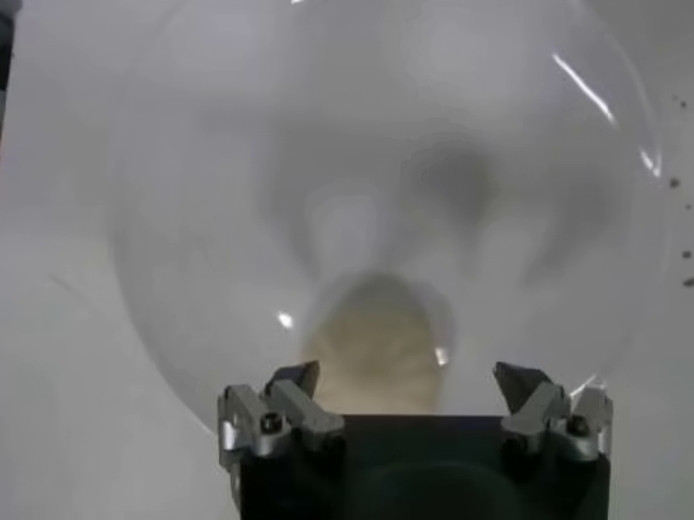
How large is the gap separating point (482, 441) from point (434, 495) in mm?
33

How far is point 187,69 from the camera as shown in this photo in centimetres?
25.8

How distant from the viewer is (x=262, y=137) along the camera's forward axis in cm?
27.0

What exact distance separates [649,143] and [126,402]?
1.155 feet

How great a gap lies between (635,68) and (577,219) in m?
0.10

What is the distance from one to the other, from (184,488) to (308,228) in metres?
0.18

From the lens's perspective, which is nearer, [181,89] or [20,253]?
[181,89]

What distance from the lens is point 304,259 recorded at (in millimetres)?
278

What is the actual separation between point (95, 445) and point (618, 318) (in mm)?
330

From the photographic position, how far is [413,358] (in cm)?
27.9

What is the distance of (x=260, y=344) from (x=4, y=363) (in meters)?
0.15

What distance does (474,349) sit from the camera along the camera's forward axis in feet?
0.92

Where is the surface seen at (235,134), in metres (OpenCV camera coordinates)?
(-0.062, -0.071, 0.268)

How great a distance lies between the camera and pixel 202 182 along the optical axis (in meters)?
0.27

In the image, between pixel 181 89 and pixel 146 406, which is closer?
pixel 181 89

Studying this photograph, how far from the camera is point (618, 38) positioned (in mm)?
268

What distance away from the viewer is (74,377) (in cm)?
28.8

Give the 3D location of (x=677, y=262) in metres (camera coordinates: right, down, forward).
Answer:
(0.209, 0.001, 0.273)

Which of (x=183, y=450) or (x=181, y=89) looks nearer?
(x=181, y=89)

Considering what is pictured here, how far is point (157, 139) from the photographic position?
26.1cm

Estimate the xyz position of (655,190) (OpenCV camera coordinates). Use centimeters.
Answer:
(18.8, -4.3, 26.6)
